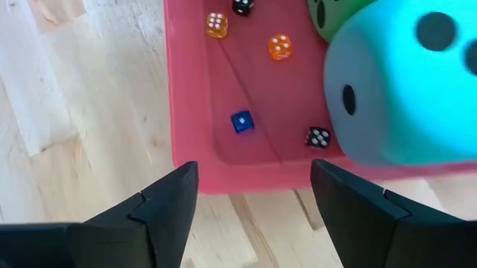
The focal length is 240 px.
<question>Looking at this photo, what's the depth of the small blue die at x=242, y=121?</question>
<answer>175 mm from the camera.</answer>
<question>Find the true width of the small blue die at x=242, y=121.</question>
<answer>It measures about 13 mm.</answer>
<question>Quick check: how far is the teal die at x=401, y=62 from the pink tray at x=227, y=79?</question>
<answer>roughly 115 mm</answer>
<question>Between the orange die at x=280, y=49 and the teal die at x=401, y=62, what's closest to the camera?</question>
<answer>That's the teal die.</answer>
<question>will need to grip the small black die at x=318, y=137, how wide is it</question>
<answer>16 mm</answer>
<question>I'd like the distance from the camera to the small black die at x=318, y=137.</question>
<answer>Looks like 172 mm.</answer>
